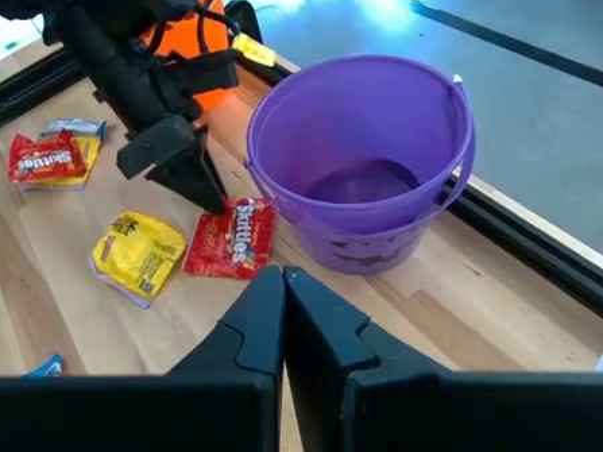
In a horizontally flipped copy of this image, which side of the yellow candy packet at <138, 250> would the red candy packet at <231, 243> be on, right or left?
left
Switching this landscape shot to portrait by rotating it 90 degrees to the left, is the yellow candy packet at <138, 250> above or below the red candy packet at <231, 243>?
below
